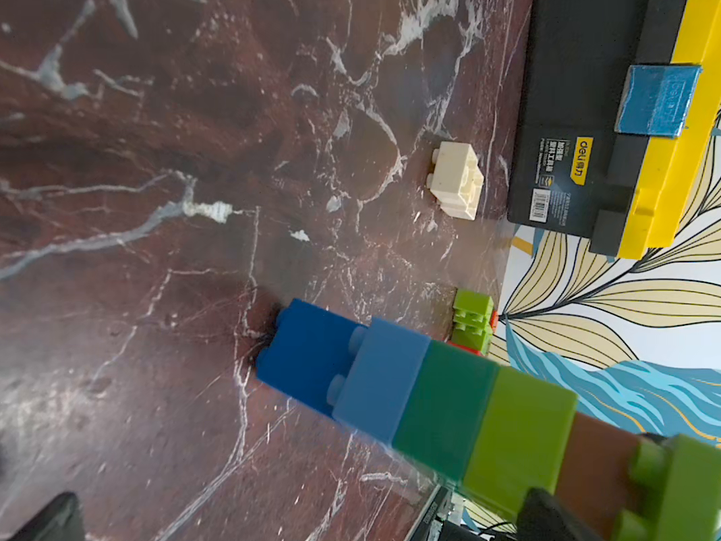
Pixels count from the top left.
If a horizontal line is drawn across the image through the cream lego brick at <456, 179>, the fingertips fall below it.
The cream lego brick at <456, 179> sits 9.4 inches from the gripper's fingertips.
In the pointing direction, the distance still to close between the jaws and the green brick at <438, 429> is 1.0 inches.
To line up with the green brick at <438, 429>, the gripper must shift right.
